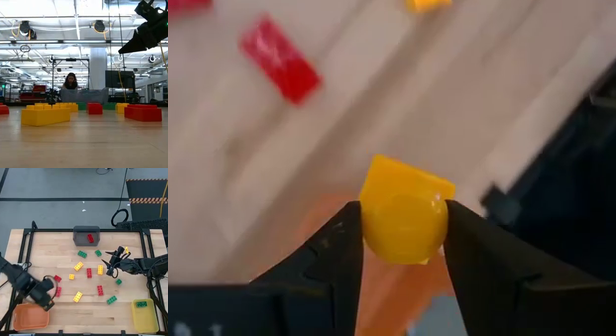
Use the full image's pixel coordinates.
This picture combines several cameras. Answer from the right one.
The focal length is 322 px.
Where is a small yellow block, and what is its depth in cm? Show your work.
Location: (403, 216)
Opposite edges: (386, 261), (419, 169)
Apparent size = sqrt((419 - 386)**2 + (261 - 169)**2) = 98 px
Physical size ~ 3.0 cm
Depth = focal length * physical size / apparent size = 322 * 3.0 / 98 = 9.9 cm
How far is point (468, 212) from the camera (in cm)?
9.0
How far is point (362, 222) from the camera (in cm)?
9.8
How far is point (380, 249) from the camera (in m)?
0.10
